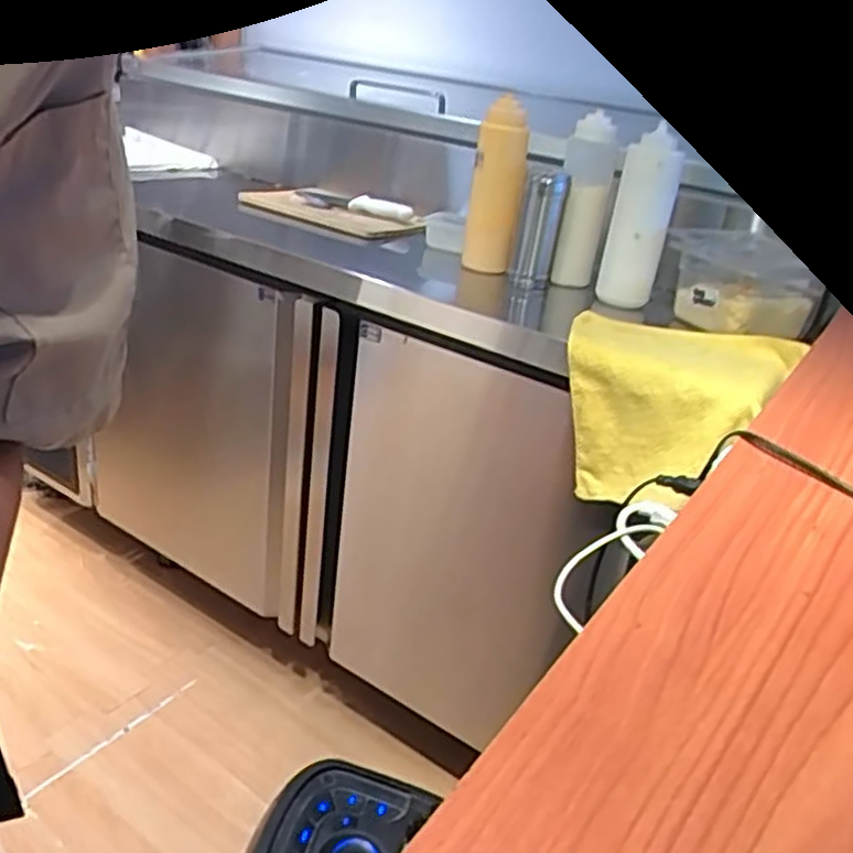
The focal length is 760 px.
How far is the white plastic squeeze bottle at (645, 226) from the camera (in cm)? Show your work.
Edge pixels: (663, 119), (620, 309)
Real span ≈ 25.7 cm
Span in the image = √((663 − 620)² + (309 − 119)²) = 195 px
Depth = focal length × real span ÷ span in the image = 760 × 25.7 ÷ 195 = 100.2 cm
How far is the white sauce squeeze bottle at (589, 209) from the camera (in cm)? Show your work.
Edge pixels: (597, 110), (572, 288)
Real span ≈ 25.1 cm
Span in the image = √((597 − 572)² + (288 − 110)²) = 180 px
Depth = focal length × real span ÷ span in the image = 760 × 25.1 ÷ 180 = 106.0 cm
